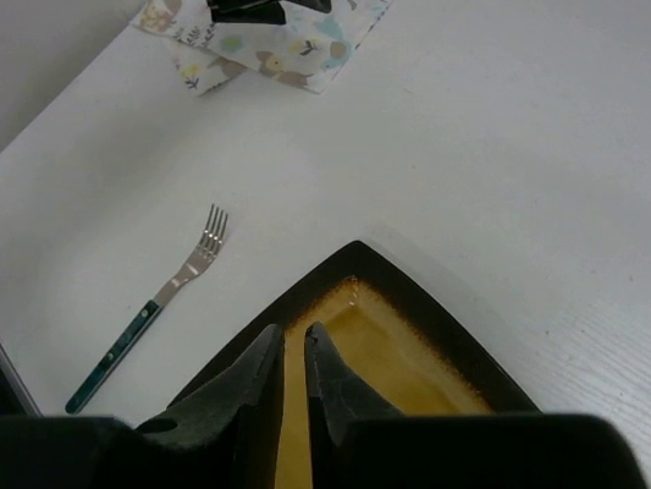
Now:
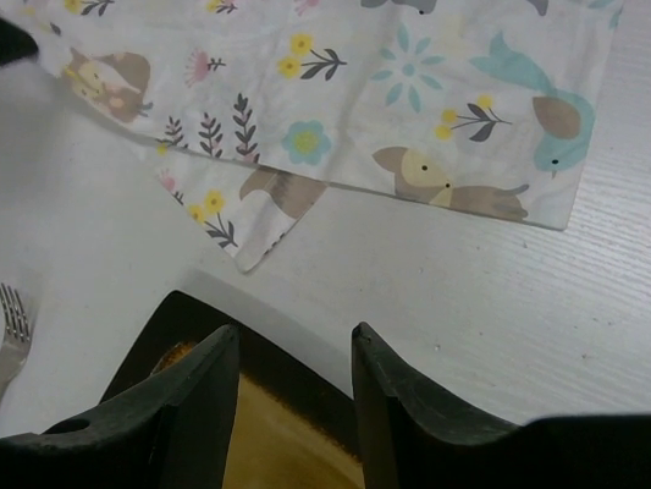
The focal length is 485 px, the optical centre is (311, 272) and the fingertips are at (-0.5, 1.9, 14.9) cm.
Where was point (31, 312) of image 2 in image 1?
[226, 234]
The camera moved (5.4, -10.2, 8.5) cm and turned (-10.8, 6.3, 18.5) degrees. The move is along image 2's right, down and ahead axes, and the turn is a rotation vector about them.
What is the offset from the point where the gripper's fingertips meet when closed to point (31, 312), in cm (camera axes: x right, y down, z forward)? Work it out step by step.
Same point in image 1: (226, 234)
Lens distortion: small
Without the rotation = (226, 234) rotated by (10.8, -6.3, -18.5) degrees = (144, 179)
Parallax in y = 179 - 312 = -133 px
Pixels from centre = 179 - 272 = -93 px
Depth = (focal length * move down - pixels from centre * move ahead) / parallax = (485 * (-10.2) - (-93) * 8.5) / (-133) = (-4947 - (-790.5)) / (-133) = -4156.5 / (-133) = 31.3 cm
Right of the camera ≈ -18.3 cm
Down from the camera ≈ 2.6 cm
Offset = (right, down, depth) - fingertips = (-18.3, 2.6, 31.3) - (-0.5, 1.9, 14.9) = (-17.8, 0.7, 16.4) cm
Would closing now pinch that exact spot? no
